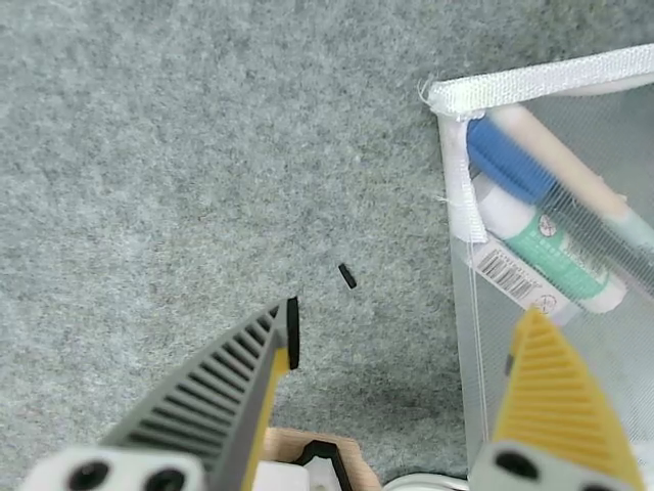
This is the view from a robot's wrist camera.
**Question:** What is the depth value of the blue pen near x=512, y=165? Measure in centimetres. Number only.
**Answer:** 17.9

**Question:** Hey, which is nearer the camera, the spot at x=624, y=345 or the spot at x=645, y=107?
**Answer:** spot at x=645, y=107

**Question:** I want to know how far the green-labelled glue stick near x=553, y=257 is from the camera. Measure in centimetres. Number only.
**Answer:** 19.8

